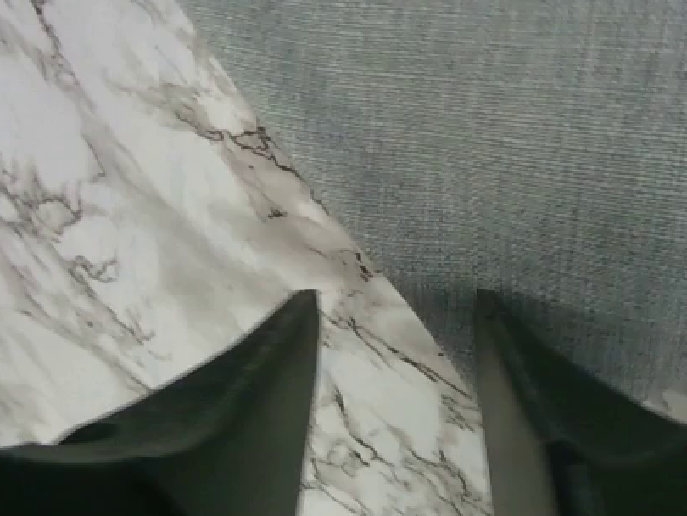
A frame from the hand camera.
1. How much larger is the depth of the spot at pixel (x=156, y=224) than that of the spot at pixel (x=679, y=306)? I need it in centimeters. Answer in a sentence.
It's 12.5 cm farther away.
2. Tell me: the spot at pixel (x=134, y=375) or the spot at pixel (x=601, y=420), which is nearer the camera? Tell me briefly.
The spot at pixel (x=601, y=420), by the look of it.
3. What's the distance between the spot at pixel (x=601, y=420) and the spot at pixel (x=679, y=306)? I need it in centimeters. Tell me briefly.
Straight line: 5.9 cm.
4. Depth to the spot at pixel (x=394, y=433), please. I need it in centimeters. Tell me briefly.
Depth: 21.1 cm.
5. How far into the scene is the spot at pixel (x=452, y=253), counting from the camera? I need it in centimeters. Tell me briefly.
Depth: 14.7 cm.
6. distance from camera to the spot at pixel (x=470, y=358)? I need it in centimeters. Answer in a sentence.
The depth is 15.7 cm.
